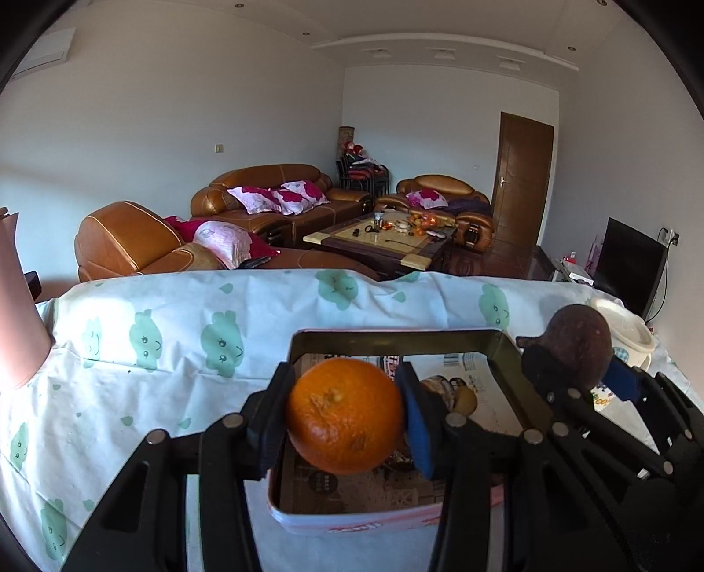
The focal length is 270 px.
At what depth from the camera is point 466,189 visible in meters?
3.279

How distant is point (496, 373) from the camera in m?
0.233

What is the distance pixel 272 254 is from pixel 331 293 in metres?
1.307

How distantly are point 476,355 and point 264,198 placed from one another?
2.284m

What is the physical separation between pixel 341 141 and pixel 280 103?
1.562 m

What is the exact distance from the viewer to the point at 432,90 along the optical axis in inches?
121.16

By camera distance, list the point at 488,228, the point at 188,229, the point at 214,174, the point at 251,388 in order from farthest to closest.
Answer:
the point at 488,228, the point at 214,174, the point at 188,229, the point at 251,388

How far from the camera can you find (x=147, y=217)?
92.0cm

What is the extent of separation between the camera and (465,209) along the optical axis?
3061mm

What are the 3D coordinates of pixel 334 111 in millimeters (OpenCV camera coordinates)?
(-161, -3106, 3610)

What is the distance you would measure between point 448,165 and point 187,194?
140.65 inches

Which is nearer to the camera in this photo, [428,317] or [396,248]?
[428,317]

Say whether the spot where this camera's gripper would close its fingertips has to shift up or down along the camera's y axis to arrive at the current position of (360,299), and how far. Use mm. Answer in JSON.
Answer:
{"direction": "up", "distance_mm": 36}

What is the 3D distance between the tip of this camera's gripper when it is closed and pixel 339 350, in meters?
0.104

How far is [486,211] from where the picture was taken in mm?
3021

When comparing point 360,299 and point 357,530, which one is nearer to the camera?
point 357,530

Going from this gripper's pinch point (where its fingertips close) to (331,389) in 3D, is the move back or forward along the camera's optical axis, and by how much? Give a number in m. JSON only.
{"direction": "back", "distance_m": 0.042}

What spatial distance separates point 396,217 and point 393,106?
270.7 cm

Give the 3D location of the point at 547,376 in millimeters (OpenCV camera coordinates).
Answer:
(96, 36, 97)

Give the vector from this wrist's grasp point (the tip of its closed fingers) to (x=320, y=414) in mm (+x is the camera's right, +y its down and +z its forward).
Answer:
(-7, 3, -48)

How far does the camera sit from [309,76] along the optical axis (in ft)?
9.357

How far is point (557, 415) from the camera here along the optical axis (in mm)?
80

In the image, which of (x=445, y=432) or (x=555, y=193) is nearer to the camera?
(x=445, y=432)

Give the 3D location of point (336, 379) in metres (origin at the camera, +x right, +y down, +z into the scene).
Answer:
(-0.003, 0.027, 0.092)

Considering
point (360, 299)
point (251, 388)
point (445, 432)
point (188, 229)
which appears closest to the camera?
point (445, 432)

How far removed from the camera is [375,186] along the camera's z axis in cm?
374.9

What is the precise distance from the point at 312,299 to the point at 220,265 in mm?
951
